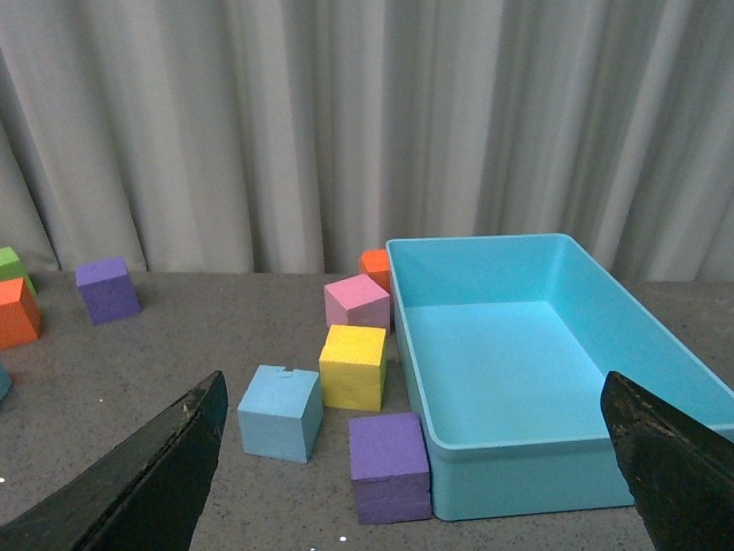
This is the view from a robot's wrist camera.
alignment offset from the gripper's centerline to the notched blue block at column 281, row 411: 3.3 inches left, 8.9 inches down
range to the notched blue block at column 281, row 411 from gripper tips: 12.6 inches
